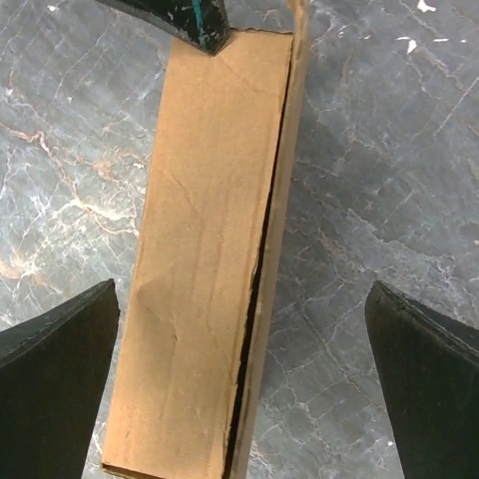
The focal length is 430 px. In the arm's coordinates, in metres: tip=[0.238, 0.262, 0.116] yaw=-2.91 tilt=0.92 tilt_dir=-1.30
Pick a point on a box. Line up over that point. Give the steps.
Box: at (220, 179)
Going straight down, the gripper lands at: (242, 287)
Error right in the image ≈ -0.009 m
Error up in the image ≈ 0.040 m
Image right, in the arm's axes = (cos(yaw), sin(yaw)) = (cos(-2.91), sin(-2.91)) = (-0.973, -0.230)
Image up, in the arm's axes = (-sin(yaw), cos(yaw)) = (0.230, -0.973)
Move = error right × image right + error up × image up = -0.009 × (-0.973, -0.230) + 0.040 × (0.230, -0.973) = (0.018, -0.037) m
Target = tip + move = (0.238, 0.262) + (0.018, -0.037) = (0.256, 0.225) m
Distance to move = √(0.018² + (-0.037)²) = 0.041 m
Lined up before the move (within 0.02 m)? 0.041 ≥ 0.02, so no
